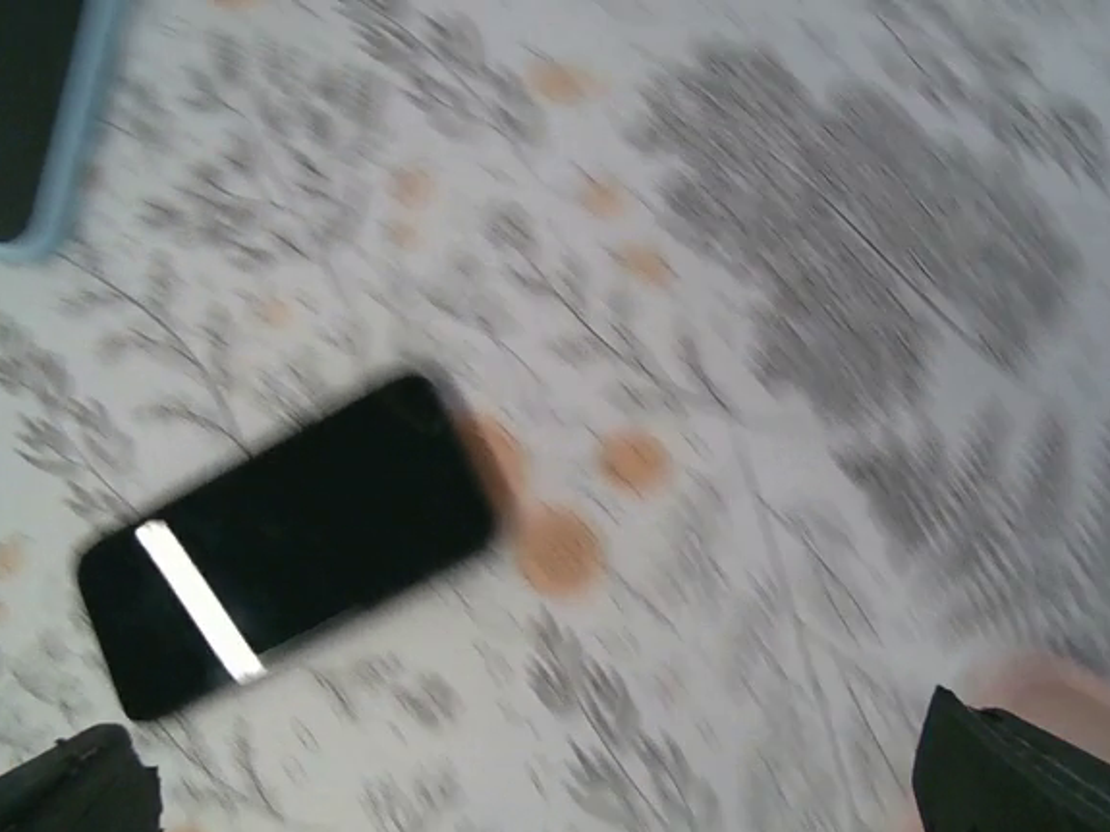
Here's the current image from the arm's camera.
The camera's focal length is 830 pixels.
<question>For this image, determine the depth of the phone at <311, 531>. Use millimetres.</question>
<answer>It's about 285 mm away.</answer>
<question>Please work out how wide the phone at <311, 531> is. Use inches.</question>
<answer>Around 2.5 in, I'd say.</answer>
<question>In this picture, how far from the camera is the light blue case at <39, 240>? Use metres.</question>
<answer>It's 0.308 m away.</answer>
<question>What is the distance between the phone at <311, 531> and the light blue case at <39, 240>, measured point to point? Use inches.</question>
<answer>I'd say 6.1 in.</answer>
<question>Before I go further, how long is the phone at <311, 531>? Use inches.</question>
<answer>Roughly 5.8 in at its longest.</answer>
